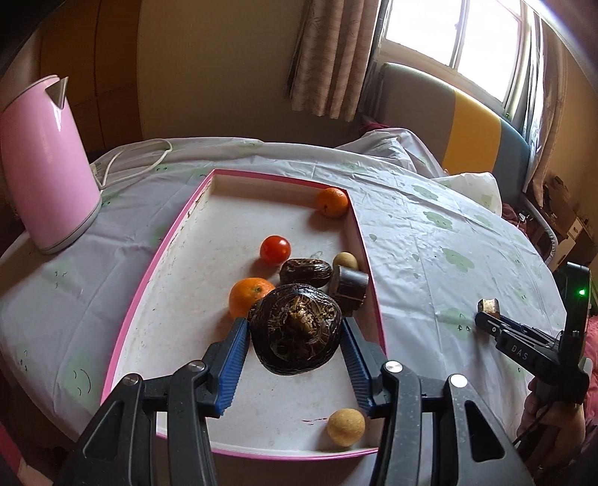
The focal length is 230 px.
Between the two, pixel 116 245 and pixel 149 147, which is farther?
pixel 149 147

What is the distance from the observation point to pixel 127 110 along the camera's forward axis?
944 millimetres

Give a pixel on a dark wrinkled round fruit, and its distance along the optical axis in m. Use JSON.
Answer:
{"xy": [295, 333], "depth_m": 0.102}

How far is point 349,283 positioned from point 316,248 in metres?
0.079

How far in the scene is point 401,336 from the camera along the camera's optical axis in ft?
0.632

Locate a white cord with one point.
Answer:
(147, 170)

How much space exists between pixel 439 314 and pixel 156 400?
0.264 meters

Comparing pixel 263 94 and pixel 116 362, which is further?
pixel 263 94

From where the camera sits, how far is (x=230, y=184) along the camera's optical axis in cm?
29.2

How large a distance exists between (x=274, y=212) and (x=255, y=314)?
188 mm

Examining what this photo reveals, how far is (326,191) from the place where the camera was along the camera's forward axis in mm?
275

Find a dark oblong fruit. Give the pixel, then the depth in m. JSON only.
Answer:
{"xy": [305, 272], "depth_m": 0.186}

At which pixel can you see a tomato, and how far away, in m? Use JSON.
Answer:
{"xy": [275, 249], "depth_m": 0.210}

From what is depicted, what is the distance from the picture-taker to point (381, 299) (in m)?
0.220

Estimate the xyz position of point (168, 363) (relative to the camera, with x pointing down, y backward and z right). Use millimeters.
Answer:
(77, -141, -94)

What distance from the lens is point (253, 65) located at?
86.8 cm

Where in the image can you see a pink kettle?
[41,165]

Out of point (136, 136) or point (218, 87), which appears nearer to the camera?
point (218, 87)

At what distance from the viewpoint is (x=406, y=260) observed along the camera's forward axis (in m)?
0.268

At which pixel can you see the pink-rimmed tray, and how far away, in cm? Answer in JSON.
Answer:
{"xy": [157, 262], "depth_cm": 17.4}

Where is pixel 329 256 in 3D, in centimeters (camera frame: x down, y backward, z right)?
(-0.5, -24.5, 3.8)

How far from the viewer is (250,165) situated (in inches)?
14.11

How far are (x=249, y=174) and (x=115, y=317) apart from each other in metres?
0.236
